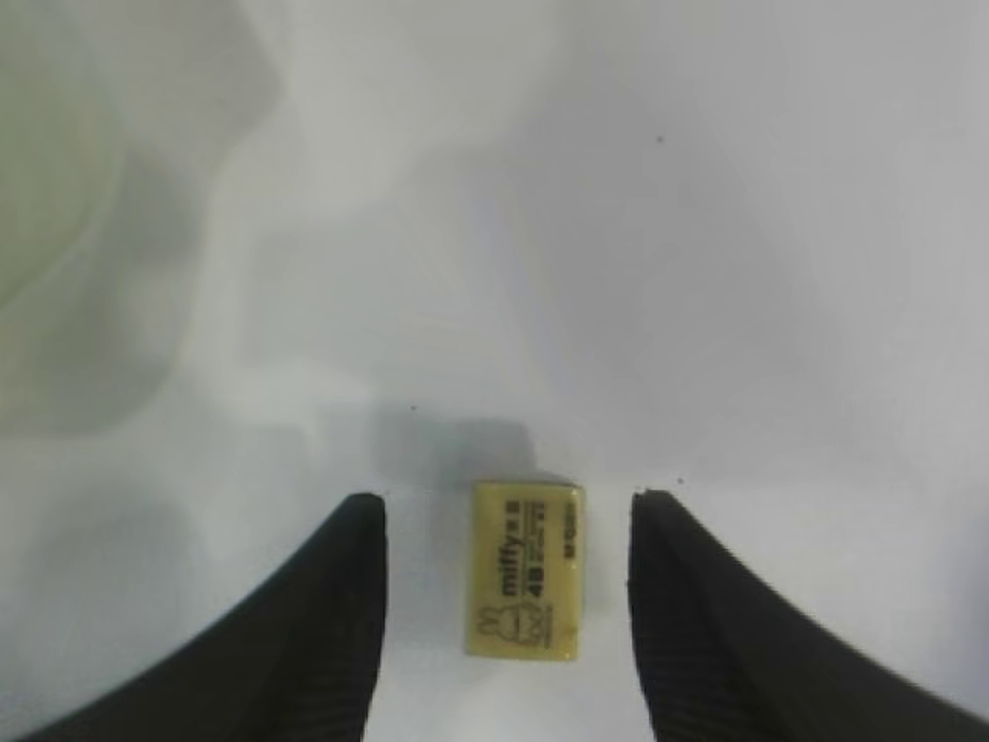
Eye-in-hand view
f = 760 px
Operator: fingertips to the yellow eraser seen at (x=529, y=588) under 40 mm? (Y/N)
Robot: Y.
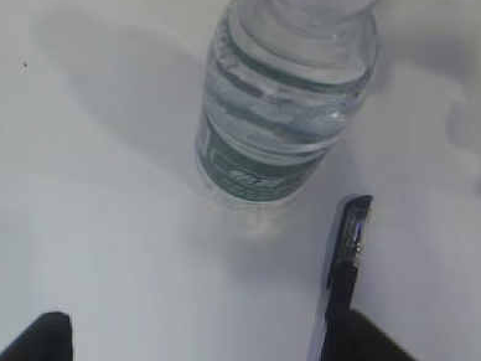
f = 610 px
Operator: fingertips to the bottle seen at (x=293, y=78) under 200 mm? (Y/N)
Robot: Y.
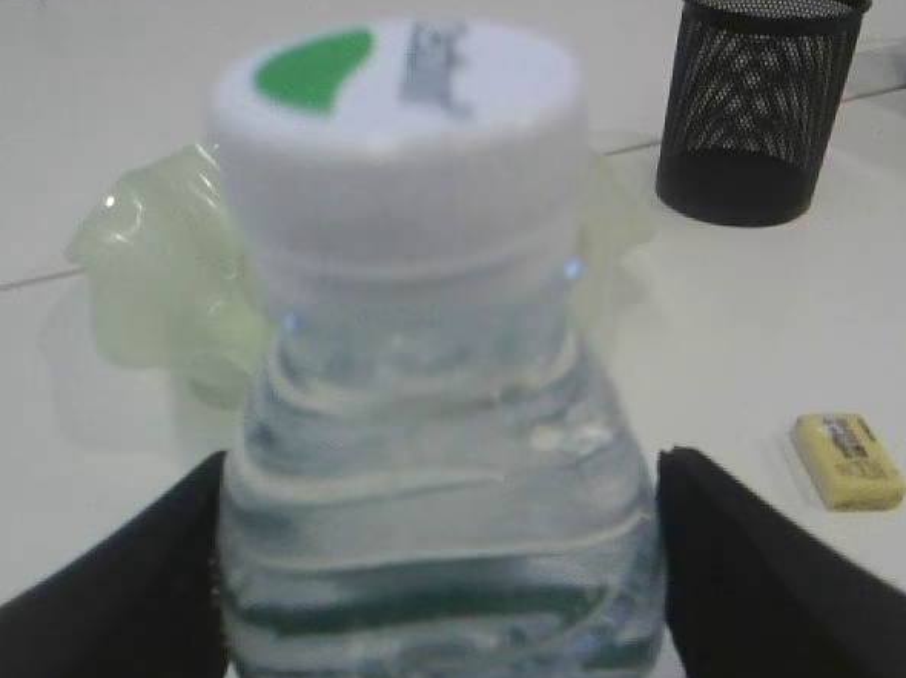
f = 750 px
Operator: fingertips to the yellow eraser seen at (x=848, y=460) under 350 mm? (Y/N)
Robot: Y.
